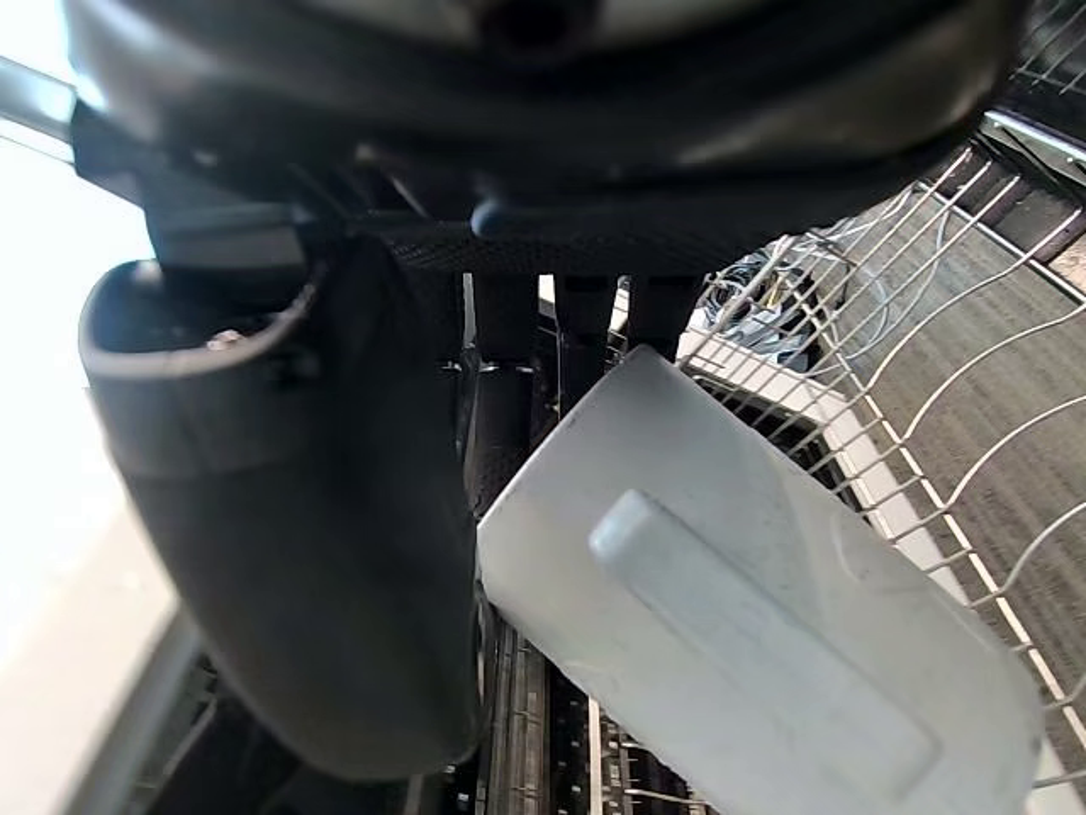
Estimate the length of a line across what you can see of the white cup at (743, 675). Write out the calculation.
Actual size ≈ 6.0 cm
Opposite edges: (669, 765), (868, 526)
Size in pixels = √((868 − 669)² + (765 − 526)²) = 311 px
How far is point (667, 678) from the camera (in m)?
0.087
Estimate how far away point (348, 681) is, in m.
0.064
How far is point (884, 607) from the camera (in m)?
0.097
